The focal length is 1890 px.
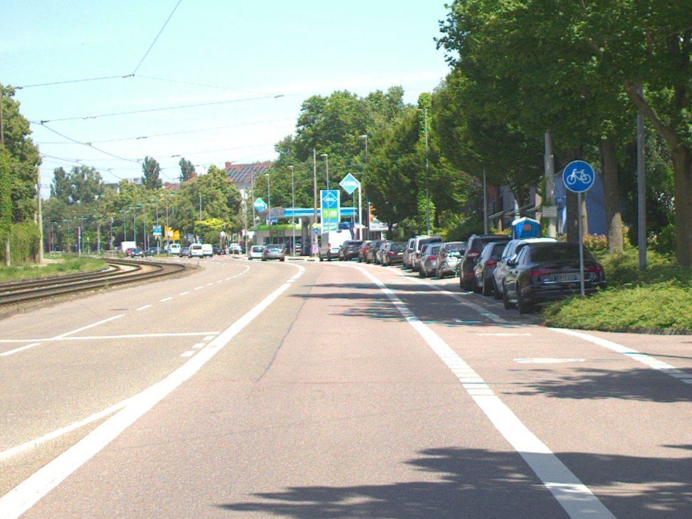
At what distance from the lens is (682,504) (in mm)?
11226

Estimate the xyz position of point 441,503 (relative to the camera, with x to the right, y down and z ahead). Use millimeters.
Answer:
(562, 1426, 11128)

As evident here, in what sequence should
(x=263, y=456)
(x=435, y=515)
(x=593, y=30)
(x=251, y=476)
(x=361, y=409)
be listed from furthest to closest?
1. (x=593, y=30)
2. (x=361, y=409)
3. (x=263, y=456)
4. (x=251, y=476)
5. (x=435, y=515)

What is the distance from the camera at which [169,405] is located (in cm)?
1767

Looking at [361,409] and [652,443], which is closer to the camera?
[652,443]

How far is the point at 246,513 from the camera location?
10.7m

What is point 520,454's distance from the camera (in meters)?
13.8

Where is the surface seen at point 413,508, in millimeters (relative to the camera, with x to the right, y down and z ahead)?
(389, 1432, 10934)

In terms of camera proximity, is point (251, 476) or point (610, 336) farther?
point (610, 336)

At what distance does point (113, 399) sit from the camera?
18544mm

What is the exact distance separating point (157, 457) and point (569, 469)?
9.43 feet

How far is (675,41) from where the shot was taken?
3513 cm

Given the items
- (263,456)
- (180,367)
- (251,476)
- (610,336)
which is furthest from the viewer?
(610,336)

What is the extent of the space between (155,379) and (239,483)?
935 cm

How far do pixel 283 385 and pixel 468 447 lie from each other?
6078 mm

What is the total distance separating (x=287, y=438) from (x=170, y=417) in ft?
6.41

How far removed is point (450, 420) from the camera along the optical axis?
53.5 feet

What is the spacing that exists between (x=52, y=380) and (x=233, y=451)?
7.83m

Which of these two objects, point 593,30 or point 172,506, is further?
point 593,30

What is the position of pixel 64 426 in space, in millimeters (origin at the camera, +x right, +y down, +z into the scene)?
(-2370, 1391, 15918)

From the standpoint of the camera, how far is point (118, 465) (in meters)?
12.8

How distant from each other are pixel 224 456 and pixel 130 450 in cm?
75

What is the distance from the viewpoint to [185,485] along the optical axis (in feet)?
38.5
